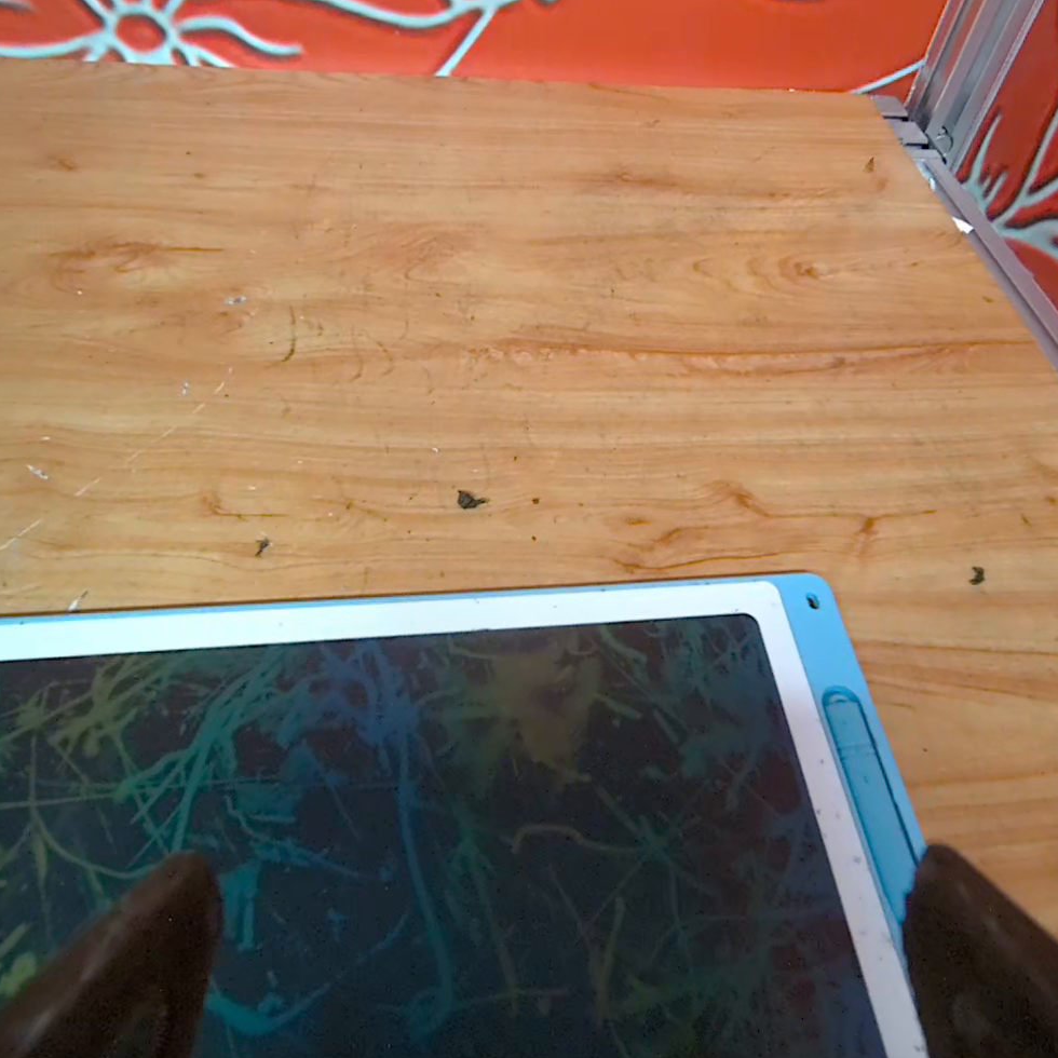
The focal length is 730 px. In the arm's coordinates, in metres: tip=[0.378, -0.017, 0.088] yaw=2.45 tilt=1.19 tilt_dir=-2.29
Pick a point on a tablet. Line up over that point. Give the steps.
Tablet: at (551, 822)
Where the gripper would land: (547, 990)
Error right in the picture ~ 0.000 m
Error up in the picture ~ 0.030 m
Picture right, in the arm's axes = (cos(yaw), sin(yaw)) = (cos(2.45), sin(2.45)) = (-0.770, 0.638)
Picture up, in the arm's axes = (-sin(yaw), cos(yaw)) = (-0.638, -0.770)
Move = error right * picture right + error up * picture up = 0.000 * (-0.770, 0.638) + 0.030 * (-0.638, -0.770) = (-0.019, -0.023) m
Target = tip + move = (0.378, -0.017) + (-0.019, -0.023) = (0.359, -0.040) m
Distance to move = sqrt((-0.019)**2 + (-0.023)**2) = 0.030 m
Already lined up (within 0.02 m)? 0.030 >= 0.02, so no
